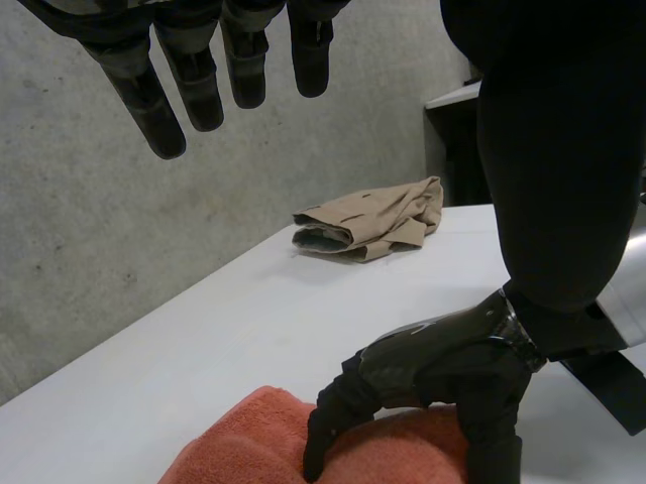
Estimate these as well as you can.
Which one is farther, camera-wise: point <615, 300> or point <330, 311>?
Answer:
Point <330, 311>.
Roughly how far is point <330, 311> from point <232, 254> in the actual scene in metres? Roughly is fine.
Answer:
0.41 meters.
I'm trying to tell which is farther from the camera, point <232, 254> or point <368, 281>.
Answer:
Point <232, 254>.
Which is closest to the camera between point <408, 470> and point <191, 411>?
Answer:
Point <408, 470>.
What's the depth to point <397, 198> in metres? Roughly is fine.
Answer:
0.67 meters.
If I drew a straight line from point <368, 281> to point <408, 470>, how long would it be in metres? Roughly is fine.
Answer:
0.37 meters.
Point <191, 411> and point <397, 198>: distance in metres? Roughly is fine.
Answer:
0.45 meters.
